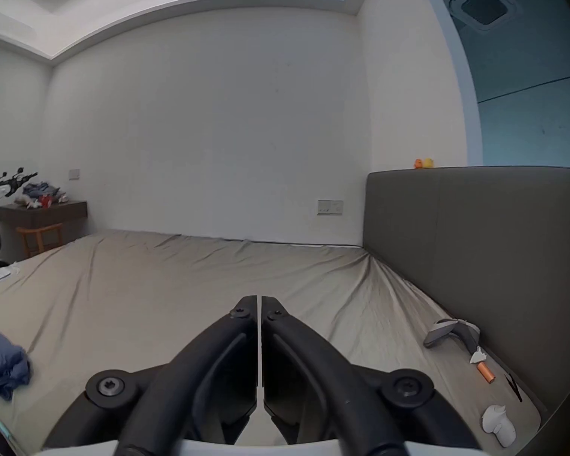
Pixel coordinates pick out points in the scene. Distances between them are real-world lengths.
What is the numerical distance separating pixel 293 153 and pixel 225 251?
75.0 centimetres

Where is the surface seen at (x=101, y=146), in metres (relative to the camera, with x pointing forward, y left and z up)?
(1.189, 1.475, 0.636)

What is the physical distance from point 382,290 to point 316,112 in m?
1.133

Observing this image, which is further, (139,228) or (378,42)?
(139,228)

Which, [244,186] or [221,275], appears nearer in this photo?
[221,275]

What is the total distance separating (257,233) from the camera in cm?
141.9

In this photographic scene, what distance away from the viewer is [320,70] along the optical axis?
1.202 meters

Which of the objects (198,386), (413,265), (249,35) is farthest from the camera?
(249,35)

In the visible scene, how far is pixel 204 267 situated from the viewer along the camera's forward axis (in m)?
0.948

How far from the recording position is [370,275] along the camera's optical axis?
96.1cm

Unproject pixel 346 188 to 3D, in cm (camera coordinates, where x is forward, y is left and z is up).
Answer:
(139.0, -41.9, 26.0)

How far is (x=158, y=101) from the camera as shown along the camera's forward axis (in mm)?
1164

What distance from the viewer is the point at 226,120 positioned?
1243mm

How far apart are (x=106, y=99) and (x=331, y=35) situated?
6.220ft

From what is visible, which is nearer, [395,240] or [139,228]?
[395,240]

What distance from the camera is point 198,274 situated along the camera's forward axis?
87.2 cm

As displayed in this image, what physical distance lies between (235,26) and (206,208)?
55.79 inches

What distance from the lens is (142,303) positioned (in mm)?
588

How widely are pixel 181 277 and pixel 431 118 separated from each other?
1291mm

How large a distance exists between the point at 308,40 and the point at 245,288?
5.446 feet

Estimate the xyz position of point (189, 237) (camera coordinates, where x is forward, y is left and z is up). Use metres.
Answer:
(1.370, 0.657, -0.072)

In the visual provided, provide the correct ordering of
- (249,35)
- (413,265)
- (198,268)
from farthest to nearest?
1. (249,35)
2. (198,268)
3. (413,265)

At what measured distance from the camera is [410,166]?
0.936 m
